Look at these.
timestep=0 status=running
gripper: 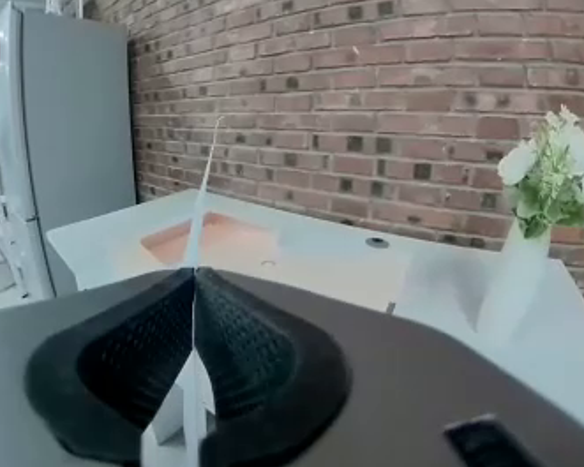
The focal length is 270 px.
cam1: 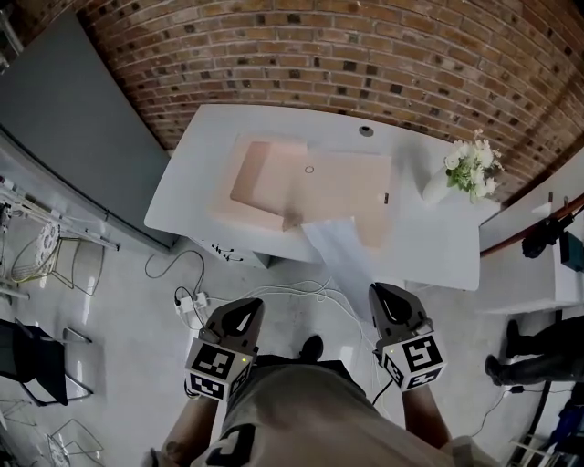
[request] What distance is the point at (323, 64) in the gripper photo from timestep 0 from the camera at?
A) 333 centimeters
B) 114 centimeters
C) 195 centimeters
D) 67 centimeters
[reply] D)
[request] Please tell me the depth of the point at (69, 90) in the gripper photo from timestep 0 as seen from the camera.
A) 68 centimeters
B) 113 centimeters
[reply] A)
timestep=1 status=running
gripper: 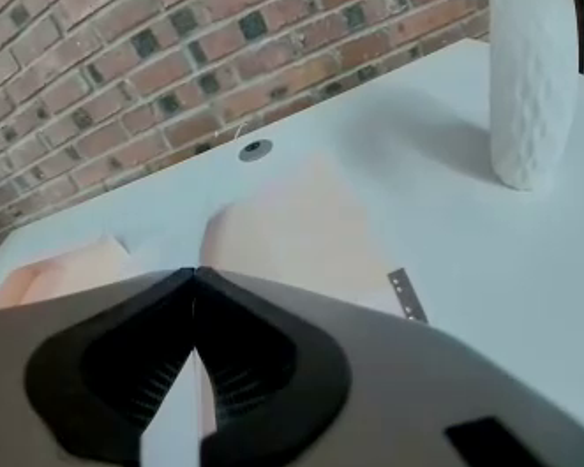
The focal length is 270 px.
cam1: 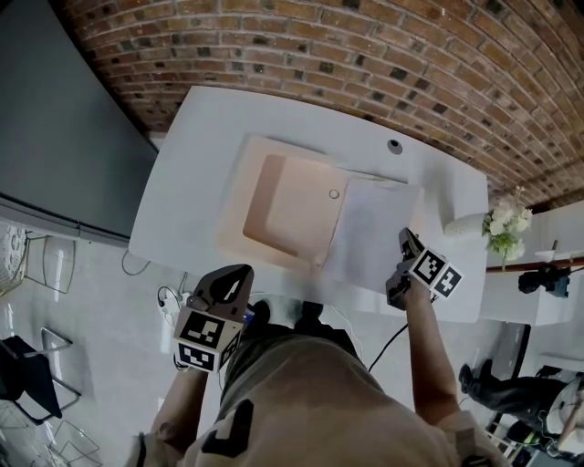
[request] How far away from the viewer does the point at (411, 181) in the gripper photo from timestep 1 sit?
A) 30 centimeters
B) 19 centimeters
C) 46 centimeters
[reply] A)
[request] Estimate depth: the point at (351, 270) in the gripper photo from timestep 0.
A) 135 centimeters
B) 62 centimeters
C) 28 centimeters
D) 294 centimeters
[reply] B)
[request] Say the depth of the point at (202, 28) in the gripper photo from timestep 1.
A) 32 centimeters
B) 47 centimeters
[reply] A)
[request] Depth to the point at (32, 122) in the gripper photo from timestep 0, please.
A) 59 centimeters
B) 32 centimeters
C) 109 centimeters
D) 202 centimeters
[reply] A)
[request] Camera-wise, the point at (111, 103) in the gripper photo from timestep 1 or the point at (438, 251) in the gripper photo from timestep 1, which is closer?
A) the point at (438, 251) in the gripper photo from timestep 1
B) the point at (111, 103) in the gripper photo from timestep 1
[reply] A)
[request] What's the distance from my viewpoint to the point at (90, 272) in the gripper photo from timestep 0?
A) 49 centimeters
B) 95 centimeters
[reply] A)
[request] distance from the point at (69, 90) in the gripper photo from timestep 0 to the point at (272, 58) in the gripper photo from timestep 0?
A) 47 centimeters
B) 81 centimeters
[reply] B)
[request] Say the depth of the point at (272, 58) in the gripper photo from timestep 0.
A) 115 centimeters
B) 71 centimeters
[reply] B)
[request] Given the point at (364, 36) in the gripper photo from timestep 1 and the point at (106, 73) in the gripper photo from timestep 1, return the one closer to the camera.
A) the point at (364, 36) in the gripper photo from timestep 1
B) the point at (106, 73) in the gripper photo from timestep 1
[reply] B)
